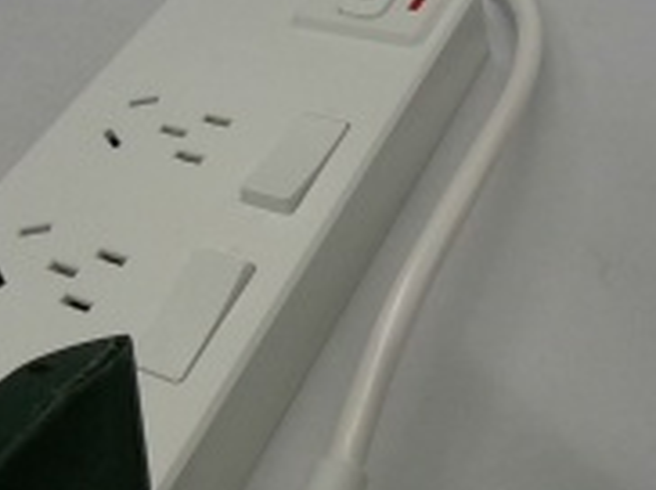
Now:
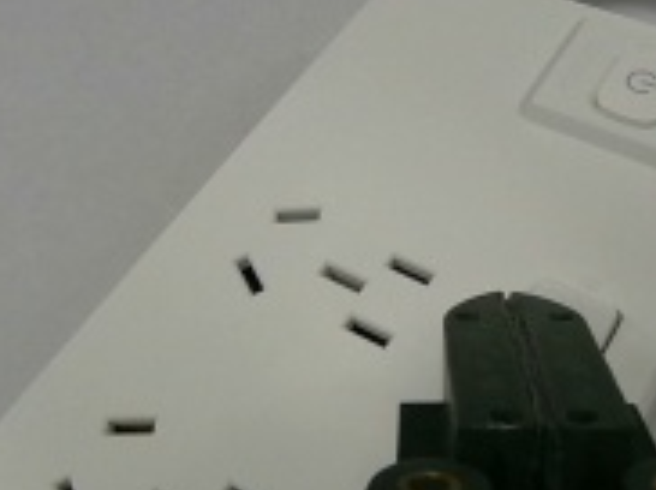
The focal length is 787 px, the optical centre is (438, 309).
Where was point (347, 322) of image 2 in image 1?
[175, 154]
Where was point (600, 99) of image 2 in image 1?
[342, 6]
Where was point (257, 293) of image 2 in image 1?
[117, 148]
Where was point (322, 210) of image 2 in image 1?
[160, 96]
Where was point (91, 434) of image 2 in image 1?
[8, 238]
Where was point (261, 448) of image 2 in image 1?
[119, 228]
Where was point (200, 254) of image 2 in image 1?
[78, 132]
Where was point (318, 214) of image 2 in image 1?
[157, 98]
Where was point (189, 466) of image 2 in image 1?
[73, 244]
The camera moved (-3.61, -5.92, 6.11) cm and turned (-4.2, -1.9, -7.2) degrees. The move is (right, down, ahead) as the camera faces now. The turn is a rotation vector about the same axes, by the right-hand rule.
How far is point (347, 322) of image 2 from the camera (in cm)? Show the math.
In image 1: (175, 154)
Lens distortion: small
With the camera's turn undone = (175, 154) rotated by (4.2, 1.9, 7.2) degrees = (224, 64)
Shift in y = 64 - 322 = -258 px
Pixels from centre = 64 - 309 = -245 px
Depth = (focal length × move down - pixels from centre × move ahead) / shift = (787 × (-5.92) - (-245) × 6.11) / (-258) = (-4659.04 - (-1496.95)) / (-258) = -3162.09 / (-258) = 12.3 cm
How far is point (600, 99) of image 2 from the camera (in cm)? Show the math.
In image 1: (342, 6)
Lens distortion: small
With the camera's turn undone = (342, 6) rotated by (4.2, 1.9, 7.2) degrees = (409, -70)
Shift in x = 409 - 600 = -191 px
Pixels from centre = 409 - 438 = -29 px
Depth = (focal length × move right - pixels from centre × move ahead) / shift = (787 × (-3.61) - (-29) × 6.11) / (-191) = (-2841.07 - (-177.19)) / (-191) = -2663.88 / (-191) = 13.9 cm
